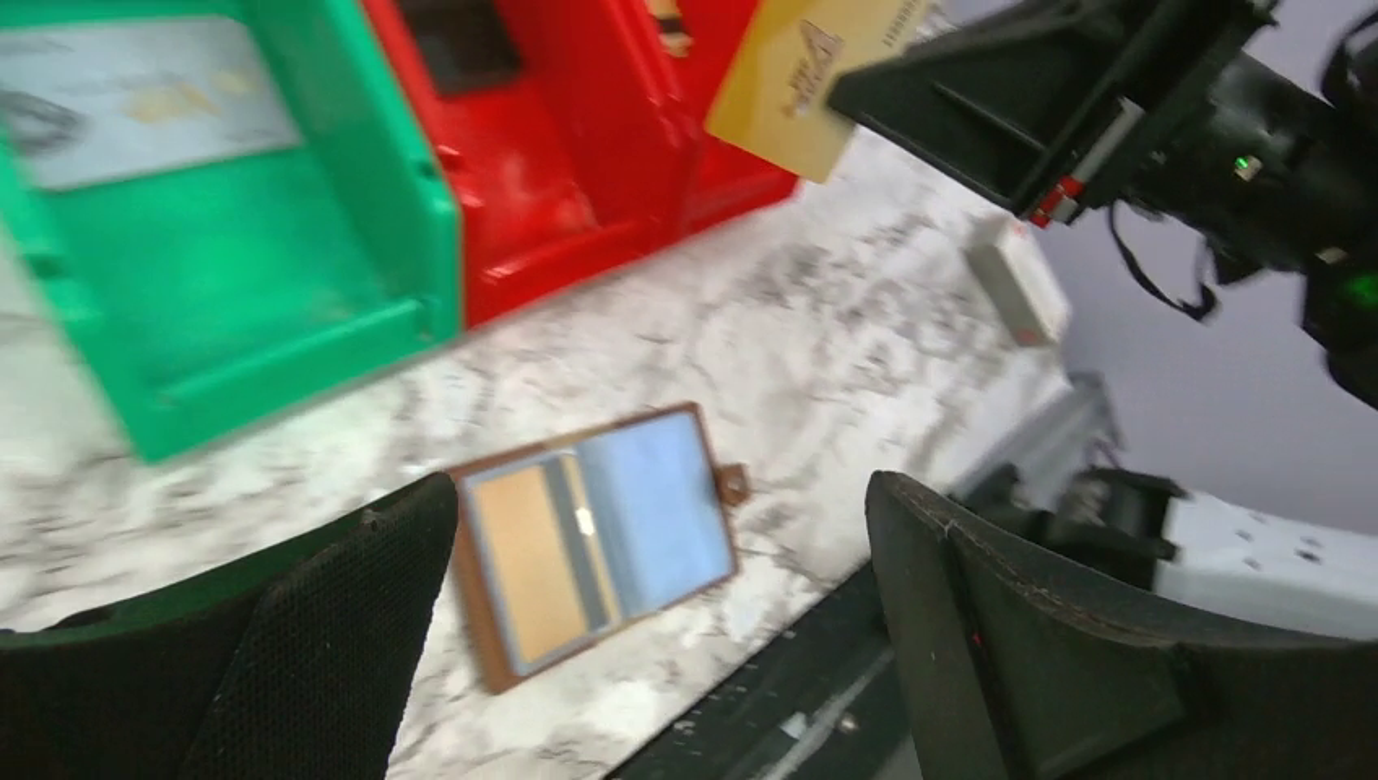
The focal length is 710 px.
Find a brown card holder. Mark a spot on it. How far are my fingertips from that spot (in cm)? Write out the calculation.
Where the fingertips would meet: at (661, 486), depth ≈ 14.9 cm
Brown card holder: at (595, 528), depth ≈ 35.0 cm
Forward = object depth - fingertip depth = 35.0 - 14.9 = 20.1 cm
Right of the fingertips ≈ -4.2 cm
Down from the fingertips ≈ 4.6 cm
Distance = sqrt(forward^2 + right^2 + down^2) = sqrt(20.1^2 + (-4.2)^2 + 4.6^2) = 21.0 cm
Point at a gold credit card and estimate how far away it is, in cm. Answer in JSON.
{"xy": [811, 39], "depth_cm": 25.0}
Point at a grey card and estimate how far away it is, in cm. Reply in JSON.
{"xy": [135, 98], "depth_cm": 25.9}
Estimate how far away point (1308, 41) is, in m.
0.527
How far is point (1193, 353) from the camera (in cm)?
65.4
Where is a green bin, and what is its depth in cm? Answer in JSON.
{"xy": [226, 203], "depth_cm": 27.6}
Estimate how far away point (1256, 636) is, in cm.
6.2
